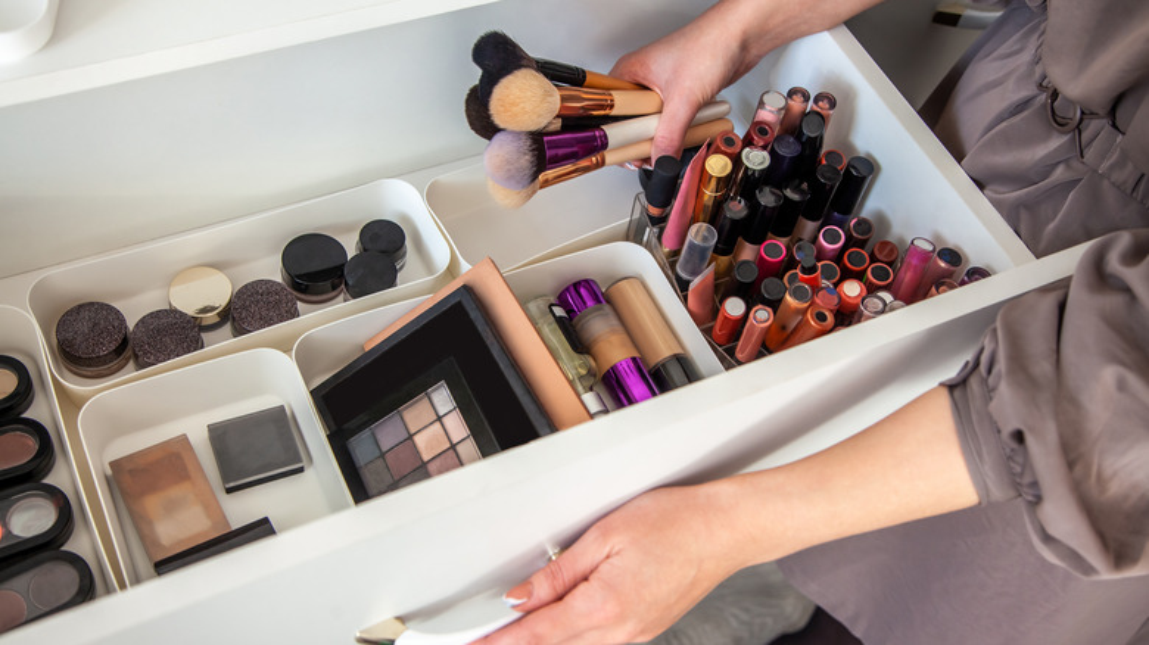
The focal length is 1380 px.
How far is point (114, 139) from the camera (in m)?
0.861
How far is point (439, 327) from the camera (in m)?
0.849
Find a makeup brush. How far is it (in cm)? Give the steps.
Position in the image: (569, 147)
Edges: (486, 165), (728, 106)
Size in the image = sqrt((728 - 486)^2 + (165 - 106)^2) = 249 px
Actual size ≈ 15.5 cm
Depth = focal length * actual size / size in the image = 1380 * 15.5 / 249 = 85.9 cm
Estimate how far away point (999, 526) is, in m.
0.917
